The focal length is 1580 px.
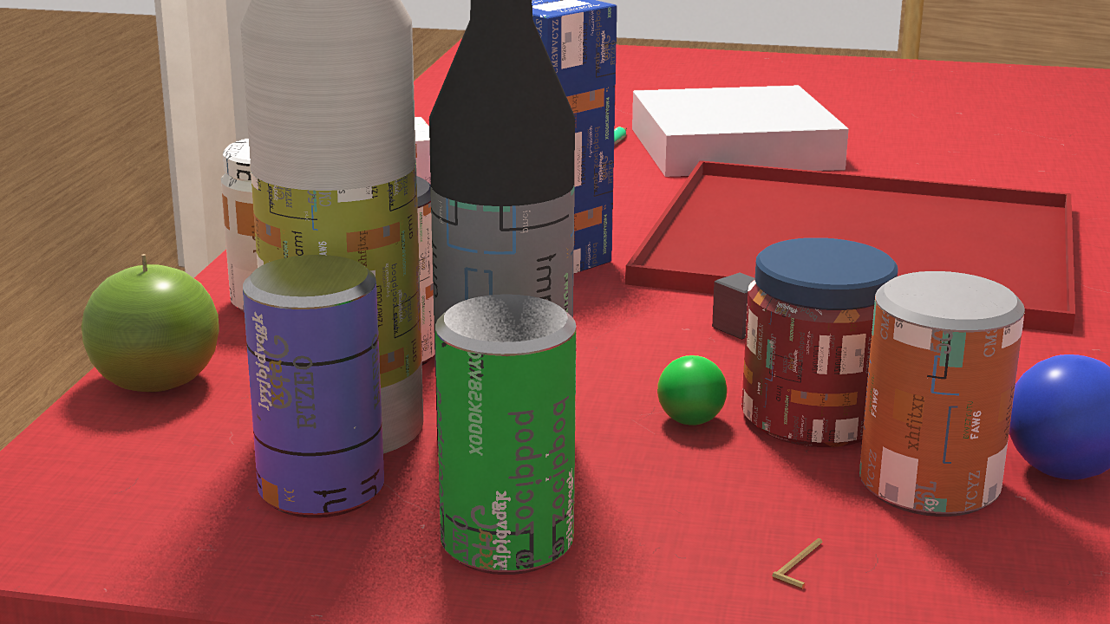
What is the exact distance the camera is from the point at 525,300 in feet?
2.492

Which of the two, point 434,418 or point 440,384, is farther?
point 434,418

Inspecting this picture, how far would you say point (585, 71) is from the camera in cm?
108.0

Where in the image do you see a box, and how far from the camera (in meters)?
[738,128], 1.345 meters

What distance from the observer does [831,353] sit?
0.856m

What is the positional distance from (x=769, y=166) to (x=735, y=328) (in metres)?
0.334

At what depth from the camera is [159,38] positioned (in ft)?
10.787

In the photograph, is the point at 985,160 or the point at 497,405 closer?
the point at 497,405

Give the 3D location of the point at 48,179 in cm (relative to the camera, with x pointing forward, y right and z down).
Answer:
(406.0, -129.9, -33.9)

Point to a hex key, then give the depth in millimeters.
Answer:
[793,562], 767 millimeters

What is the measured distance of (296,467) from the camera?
79.4 cm

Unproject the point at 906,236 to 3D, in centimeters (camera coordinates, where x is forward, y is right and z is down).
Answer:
(120.0, 26.7, -5.8)

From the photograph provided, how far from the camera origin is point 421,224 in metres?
0.944

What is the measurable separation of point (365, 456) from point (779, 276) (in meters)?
0.243

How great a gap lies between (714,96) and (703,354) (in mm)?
498

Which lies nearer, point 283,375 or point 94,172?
point 283,375

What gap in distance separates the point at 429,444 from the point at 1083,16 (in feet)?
5.787

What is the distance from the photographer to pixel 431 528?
800 millimetres

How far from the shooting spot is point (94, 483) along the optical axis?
0.841m
